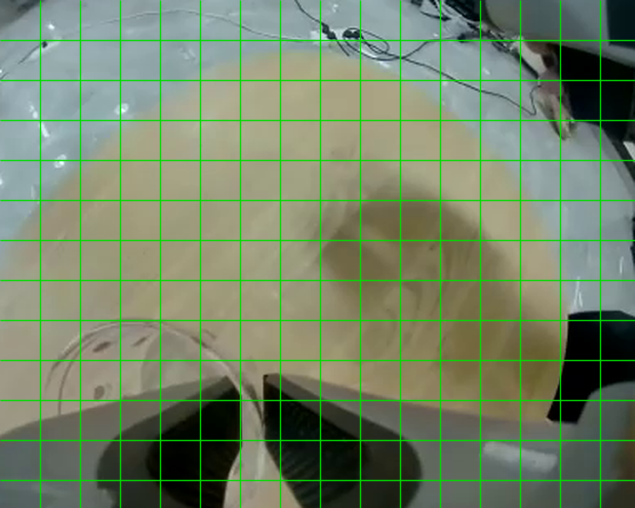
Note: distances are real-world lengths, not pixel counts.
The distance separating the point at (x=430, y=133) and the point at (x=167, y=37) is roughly 124.6 cm.
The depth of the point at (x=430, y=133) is 23.4 cm.
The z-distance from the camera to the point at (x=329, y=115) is 21.3 cm.
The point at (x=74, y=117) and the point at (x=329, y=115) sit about 105.8 cm from each other.
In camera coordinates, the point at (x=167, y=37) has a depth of 76.0 cm.
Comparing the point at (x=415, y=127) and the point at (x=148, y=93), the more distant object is the point at (x=148, y=93).
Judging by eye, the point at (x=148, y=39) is 73.9 cm from the camera.
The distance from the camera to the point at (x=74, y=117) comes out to 58.7 cm.
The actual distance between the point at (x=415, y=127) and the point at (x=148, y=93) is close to 94.4 cm.
